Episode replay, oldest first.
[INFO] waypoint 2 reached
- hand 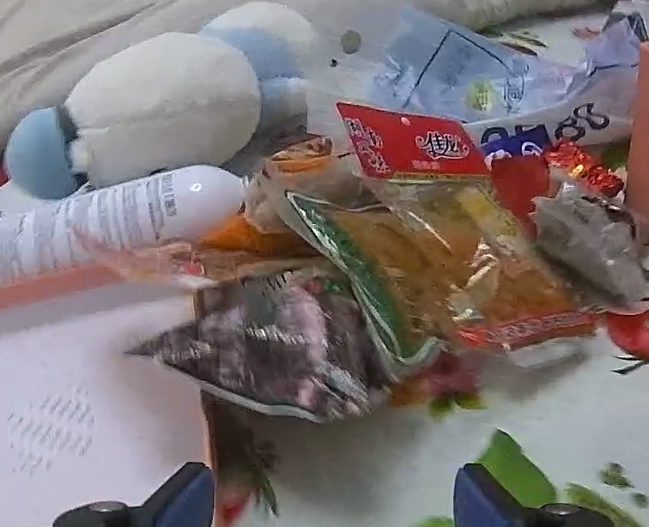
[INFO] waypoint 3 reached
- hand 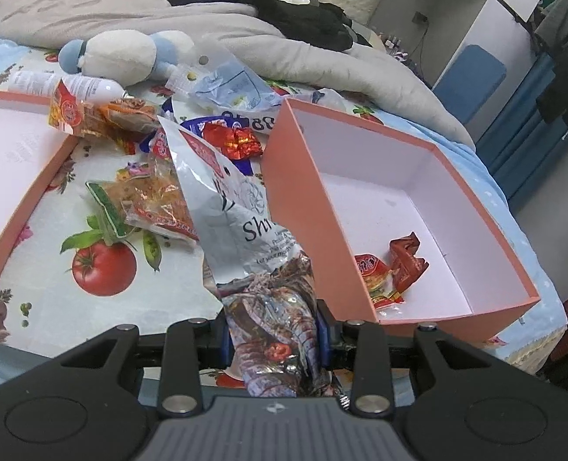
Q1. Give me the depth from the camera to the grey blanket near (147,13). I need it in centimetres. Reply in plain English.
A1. 60.1 centimeters from the camera.

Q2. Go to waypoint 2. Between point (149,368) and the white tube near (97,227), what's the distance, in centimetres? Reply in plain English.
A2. Best guess: 8.9 centimeters.

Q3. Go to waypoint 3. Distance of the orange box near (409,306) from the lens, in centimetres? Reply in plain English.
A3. I'd say 40.7 centimeters.

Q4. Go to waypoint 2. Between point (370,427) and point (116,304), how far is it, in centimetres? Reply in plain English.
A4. Straight line: 17.0 centimeters.

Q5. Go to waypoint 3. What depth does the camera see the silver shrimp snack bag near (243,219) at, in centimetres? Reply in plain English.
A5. The silver shrimp snack bag near (243,219) sits about 14.2 centimeters away.

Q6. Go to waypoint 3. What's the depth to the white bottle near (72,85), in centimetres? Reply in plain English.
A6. About 38.7 centimeters.

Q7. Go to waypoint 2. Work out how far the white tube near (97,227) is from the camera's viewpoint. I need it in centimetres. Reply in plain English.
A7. That's 35.1 centimeters.

